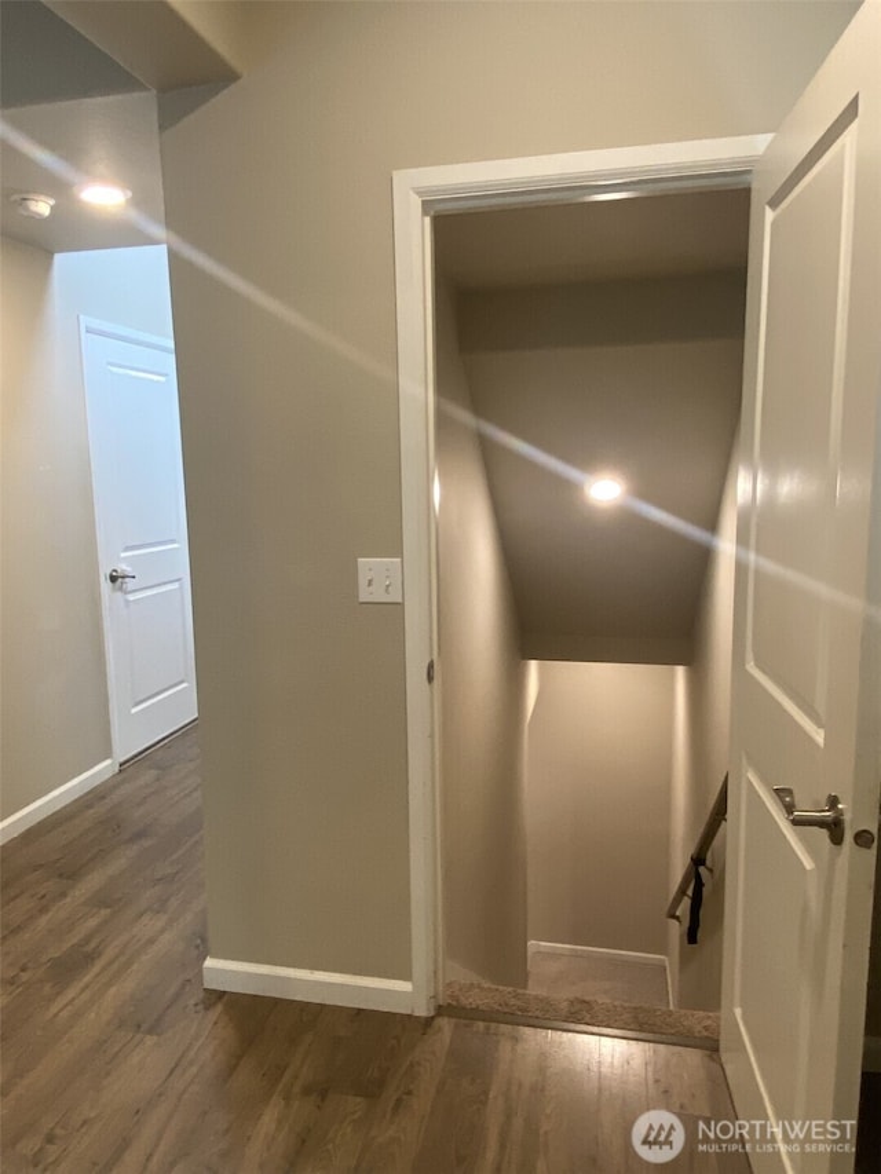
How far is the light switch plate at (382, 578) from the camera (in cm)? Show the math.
Endpoints: (379, 557), (379, 604)
Real size ≈ 11.3 cm
Apparent size = 604 - 557 = 47 px
Focal length ≈ 790 px
Distance from the camera = focal length × real size / apparent size = 790 × 11.3 / 47 = 189.9 cm
